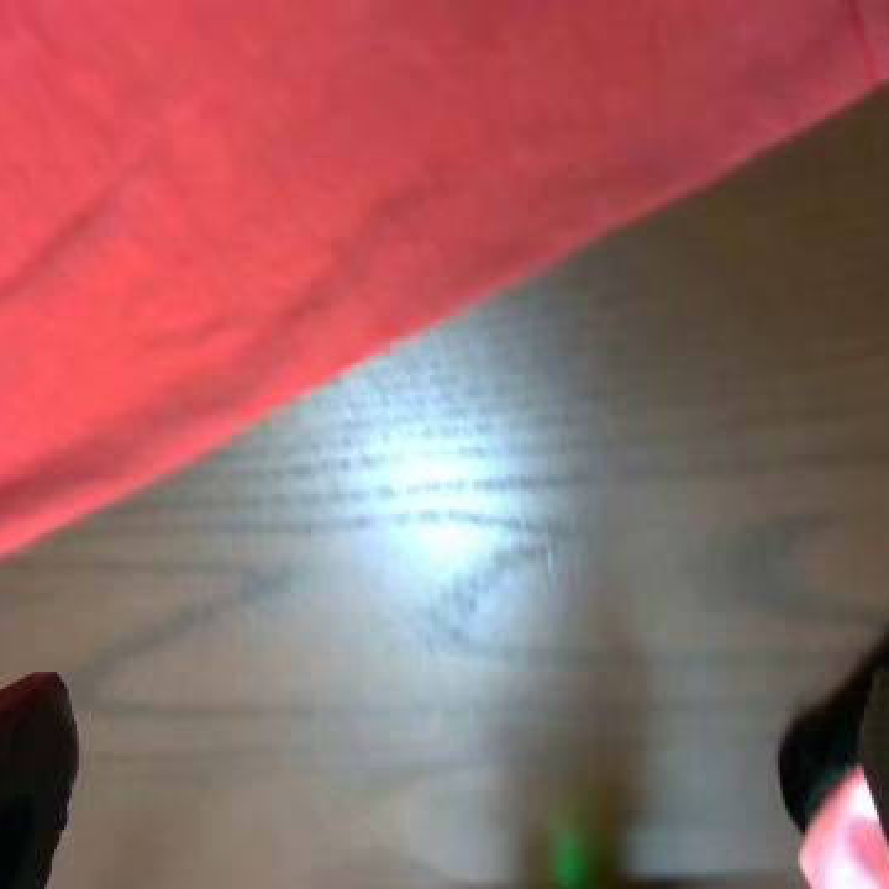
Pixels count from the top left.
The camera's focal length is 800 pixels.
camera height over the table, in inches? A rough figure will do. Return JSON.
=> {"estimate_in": 8}
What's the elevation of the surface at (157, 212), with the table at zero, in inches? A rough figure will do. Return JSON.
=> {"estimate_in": 0}
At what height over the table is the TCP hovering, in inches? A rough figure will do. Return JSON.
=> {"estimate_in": 5}
